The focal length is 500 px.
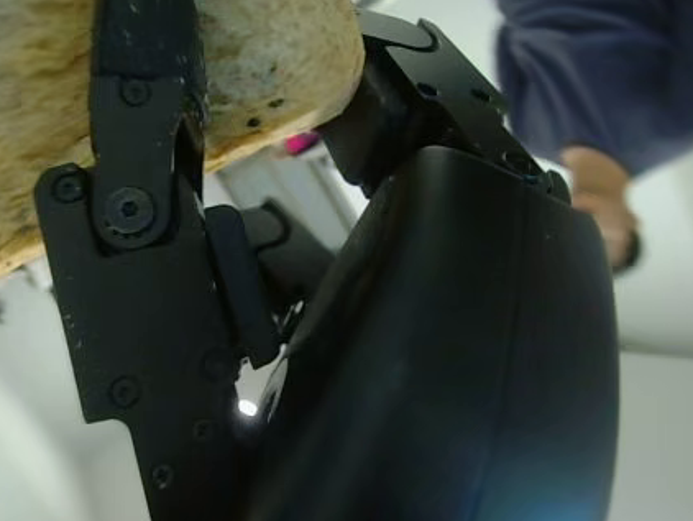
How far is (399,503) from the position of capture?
0.181 ft

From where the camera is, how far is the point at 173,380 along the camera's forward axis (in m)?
0.069

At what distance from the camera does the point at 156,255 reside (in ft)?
0.235

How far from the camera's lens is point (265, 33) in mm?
100

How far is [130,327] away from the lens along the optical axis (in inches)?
2.72

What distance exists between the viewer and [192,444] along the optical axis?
0.069m
